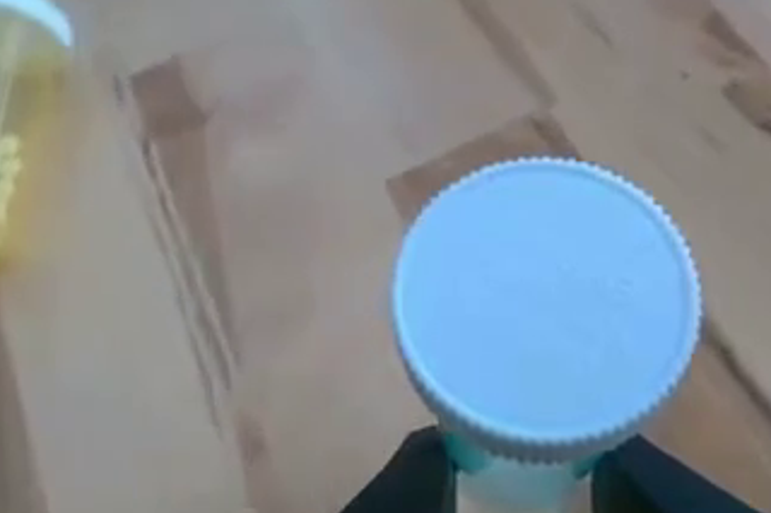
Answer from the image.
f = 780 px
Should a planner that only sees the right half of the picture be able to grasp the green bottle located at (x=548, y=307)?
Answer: Yes
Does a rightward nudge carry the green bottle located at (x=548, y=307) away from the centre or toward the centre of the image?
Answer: Away from the centre
